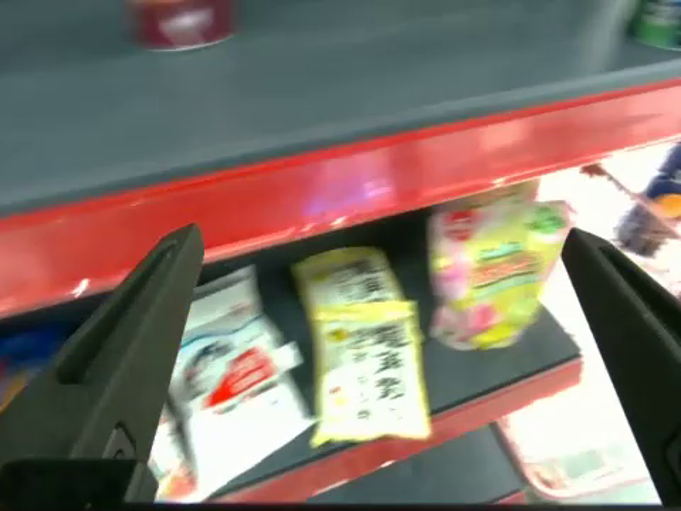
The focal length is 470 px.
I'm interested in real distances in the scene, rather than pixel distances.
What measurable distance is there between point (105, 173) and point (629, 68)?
0.29 meters

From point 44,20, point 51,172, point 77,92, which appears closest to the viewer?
point 51,172

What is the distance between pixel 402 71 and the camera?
0.28 metres

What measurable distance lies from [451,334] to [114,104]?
49.1 centimetres

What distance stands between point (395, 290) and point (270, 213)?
1.526 feet

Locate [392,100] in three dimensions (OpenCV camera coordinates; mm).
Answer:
(28, -83, 251)

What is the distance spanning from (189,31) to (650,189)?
1.846 ft

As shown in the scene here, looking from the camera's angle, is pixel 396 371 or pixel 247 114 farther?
pixel 396 371

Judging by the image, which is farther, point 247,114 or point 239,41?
point 239,41

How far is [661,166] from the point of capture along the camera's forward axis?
1.839ft

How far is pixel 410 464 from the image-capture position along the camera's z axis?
905 millimetres

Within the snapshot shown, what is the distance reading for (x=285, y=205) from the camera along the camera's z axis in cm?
22.9

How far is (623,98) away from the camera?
269 millimetres

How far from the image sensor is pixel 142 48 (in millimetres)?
317

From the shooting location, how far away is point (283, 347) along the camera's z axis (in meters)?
0.60

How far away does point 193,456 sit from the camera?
52.0 centimetres

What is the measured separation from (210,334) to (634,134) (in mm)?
492

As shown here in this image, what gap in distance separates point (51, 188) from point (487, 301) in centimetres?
49.0

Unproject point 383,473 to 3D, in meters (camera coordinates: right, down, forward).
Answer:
(0.084, 0.426, 0.896)

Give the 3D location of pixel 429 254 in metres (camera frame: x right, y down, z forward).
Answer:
(0.143, 0.000, 0.746)

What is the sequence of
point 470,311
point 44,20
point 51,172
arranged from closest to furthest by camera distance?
point 51,172 < point 44,20 < point 470,311

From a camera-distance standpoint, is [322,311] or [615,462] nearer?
[322,311]

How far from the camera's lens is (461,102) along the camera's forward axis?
0.25 metres
